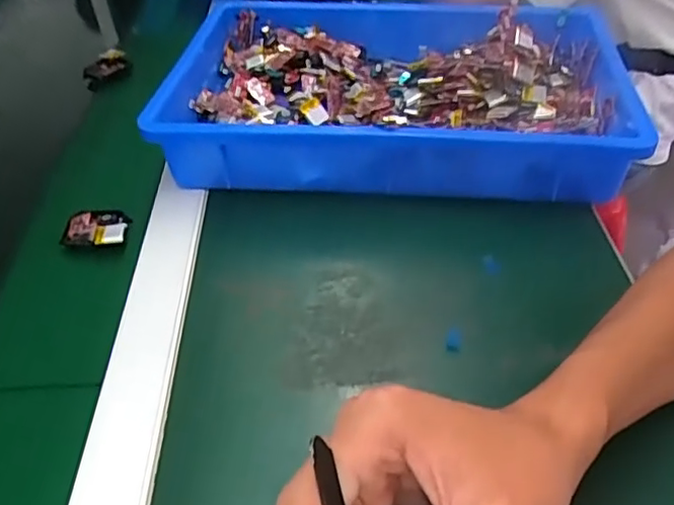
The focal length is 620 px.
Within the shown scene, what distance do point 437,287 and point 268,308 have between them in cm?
11.5

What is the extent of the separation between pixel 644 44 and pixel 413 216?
522 mm

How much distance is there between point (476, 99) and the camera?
54.6cm

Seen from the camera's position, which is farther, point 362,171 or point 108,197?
point 108,197

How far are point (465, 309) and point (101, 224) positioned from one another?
11.01 inches

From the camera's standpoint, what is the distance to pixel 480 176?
0.455m

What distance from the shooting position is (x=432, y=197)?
0.480 meters

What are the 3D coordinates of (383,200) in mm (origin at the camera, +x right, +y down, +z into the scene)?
(37, -40, 483)

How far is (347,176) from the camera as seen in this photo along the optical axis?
472 millimetres

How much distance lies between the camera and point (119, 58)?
0.681m

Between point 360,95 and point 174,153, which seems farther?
point 360,95

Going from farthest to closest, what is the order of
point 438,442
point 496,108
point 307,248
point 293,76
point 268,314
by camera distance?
point 293,76 → point 496,108 → point 307,248 → point 268,314 → point 438,442

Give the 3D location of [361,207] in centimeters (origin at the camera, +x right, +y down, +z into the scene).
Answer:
(1.9, -3.4, 48.5)

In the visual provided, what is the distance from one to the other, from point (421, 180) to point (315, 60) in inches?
8.15

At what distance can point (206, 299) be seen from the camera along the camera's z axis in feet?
1.339

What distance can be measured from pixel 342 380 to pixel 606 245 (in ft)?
0.695

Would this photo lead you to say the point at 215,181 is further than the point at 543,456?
Yes

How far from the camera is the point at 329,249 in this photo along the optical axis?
454 millimetres

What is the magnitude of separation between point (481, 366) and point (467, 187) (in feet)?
0.513

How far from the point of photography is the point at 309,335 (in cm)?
38.7

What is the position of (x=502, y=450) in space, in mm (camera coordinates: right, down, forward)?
(62, 75, 227)

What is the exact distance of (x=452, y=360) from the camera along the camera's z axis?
14.51 inches

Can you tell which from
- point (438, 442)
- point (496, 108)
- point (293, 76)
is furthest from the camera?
point (293, 76)
